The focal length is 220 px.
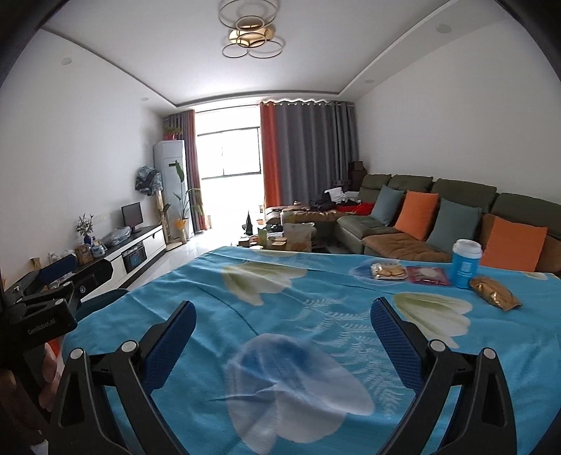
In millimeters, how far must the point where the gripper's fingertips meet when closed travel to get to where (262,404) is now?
102

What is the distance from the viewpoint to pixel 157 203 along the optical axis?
2.823m

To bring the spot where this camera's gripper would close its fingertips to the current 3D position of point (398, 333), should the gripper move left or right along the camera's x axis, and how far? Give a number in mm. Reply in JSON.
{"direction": "right", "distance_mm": 48}

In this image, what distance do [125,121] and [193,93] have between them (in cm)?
114.0

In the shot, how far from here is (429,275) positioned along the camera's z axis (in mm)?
319

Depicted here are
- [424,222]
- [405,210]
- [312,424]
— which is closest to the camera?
[312,424]

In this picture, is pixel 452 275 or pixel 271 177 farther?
pixel 271 177

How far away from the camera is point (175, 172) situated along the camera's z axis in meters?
2.998

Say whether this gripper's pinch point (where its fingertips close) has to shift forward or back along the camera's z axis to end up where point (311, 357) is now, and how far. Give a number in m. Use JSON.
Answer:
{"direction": "forward", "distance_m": 0.069}

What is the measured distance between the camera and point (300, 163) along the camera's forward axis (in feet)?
11.654

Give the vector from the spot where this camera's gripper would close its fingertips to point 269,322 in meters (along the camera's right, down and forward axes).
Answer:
(-0.018, 0.064, 0.130)

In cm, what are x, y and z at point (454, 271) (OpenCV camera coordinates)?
(29.3, 4.8, 28.1)

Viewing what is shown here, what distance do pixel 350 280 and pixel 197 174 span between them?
3.656 metres

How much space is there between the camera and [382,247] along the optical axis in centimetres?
142.6

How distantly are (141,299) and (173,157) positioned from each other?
339.1 centimetres

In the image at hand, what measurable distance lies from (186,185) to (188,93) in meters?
1.538

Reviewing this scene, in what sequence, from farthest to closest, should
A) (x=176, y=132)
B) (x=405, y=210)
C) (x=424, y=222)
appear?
(x=176, y=132) → (x=405, y=210) → (x=424, y=222)

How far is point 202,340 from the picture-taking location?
8.71 inches

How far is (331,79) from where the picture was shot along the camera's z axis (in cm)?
246.4

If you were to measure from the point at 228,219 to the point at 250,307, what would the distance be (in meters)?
3.870

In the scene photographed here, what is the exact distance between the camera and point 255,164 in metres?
3.728

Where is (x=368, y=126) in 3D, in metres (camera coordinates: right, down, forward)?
(1.395, -1.889, 2.950)

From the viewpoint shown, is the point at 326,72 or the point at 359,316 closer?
the point at 359,316

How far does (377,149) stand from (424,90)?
1385 mm

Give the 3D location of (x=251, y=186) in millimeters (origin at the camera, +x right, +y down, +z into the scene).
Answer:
(-571, -1049, 3869)

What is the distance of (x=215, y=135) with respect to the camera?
3.495 meters

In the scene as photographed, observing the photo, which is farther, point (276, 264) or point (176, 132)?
point (176, 132)
